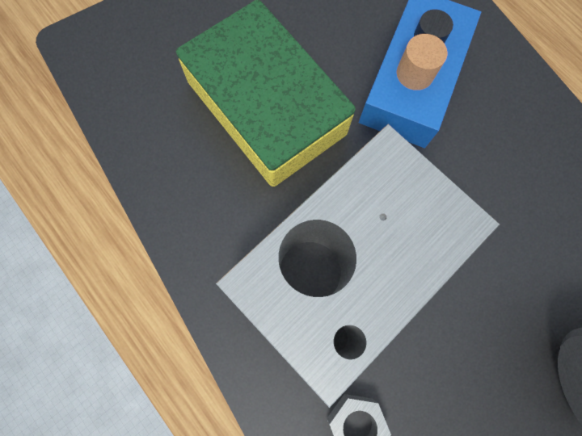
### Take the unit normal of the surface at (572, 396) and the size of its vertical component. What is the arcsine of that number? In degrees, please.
0°

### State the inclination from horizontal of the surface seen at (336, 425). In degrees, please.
1°

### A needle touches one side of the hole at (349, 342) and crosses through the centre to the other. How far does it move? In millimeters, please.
17 millimetres

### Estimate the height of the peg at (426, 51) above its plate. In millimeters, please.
25 millimetres

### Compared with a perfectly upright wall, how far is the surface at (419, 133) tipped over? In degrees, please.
0°

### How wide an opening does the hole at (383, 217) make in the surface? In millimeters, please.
4 millimetres

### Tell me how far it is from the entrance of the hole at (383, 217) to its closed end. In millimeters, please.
4 millimetres

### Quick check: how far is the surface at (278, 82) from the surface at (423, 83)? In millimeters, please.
99 millimetres

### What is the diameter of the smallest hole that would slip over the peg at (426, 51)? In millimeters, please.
27 millimetres

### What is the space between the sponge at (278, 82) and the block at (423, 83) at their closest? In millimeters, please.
12 millimetres

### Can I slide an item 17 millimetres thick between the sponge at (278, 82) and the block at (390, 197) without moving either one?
yes

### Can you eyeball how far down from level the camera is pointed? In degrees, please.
75°

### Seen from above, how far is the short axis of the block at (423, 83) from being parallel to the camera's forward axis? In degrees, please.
67°

